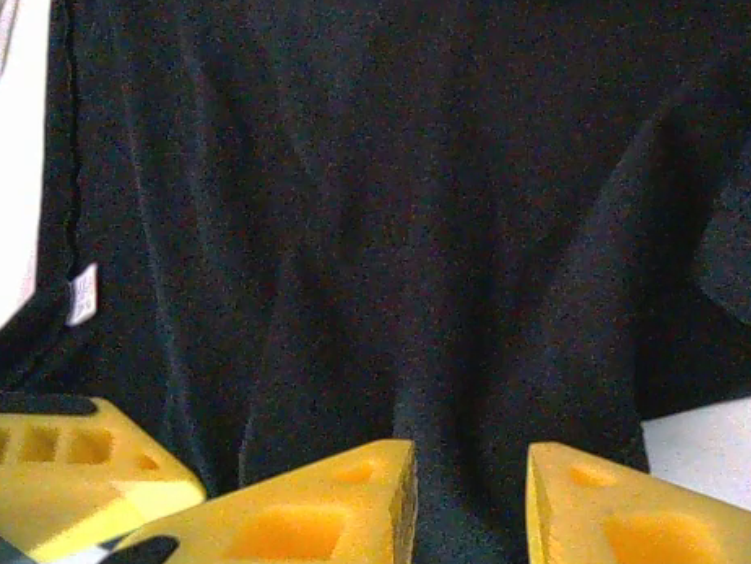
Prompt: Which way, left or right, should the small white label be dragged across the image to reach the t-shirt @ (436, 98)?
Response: Right.

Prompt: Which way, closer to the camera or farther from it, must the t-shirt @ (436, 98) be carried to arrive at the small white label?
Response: Farther.

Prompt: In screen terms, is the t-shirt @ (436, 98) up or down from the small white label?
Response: Up.

